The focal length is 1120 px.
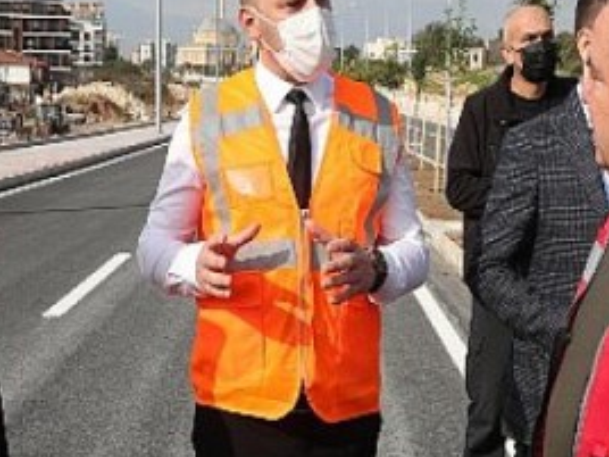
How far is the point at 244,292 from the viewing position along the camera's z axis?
110 inches

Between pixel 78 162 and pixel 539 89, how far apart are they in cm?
2490

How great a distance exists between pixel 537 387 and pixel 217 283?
116cm

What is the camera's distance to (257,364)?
279 centimetres

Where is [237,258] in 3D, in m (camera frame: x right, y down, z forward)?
(-0.17, 0.07, 2.78)

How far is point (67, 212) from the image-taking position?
57.3ft

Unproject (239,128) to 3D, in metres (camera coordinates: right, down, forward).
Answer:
(-0.17, -0.26, 2.88)

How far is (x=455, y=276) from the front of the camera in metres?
11.6

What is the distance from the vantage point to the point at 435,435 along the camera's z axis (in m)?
6.02

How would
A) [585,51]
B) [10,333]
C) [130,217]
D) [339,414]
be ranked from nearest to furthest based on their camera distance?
[585,51]
[339,414]
[10,333]
[130,217]

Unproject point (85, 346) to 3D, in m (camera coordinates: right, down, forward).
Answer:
(-1.60, 0.86, 8.20)

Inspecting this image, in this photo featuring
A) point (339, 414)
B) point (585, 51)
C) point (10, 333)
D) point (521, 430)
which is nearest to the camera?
point (585, 51)

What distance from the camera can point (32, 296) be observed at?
1019 cm

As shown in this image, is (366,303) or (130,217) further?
(130,217)

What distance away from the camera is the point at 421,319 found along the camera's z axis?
9.13 m

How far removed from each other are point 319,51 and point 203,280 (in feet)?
2.26

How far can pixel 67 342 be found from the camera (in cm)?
833

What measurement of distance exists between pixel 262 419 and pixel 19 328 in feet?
20.9

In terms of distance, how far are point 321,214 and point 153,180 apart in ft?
69.6

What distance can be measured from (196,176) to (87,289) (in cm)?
790

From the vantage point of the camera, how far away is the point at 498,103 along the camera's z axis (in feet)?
15.9

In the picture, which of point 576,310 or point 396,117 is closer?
point 576,310
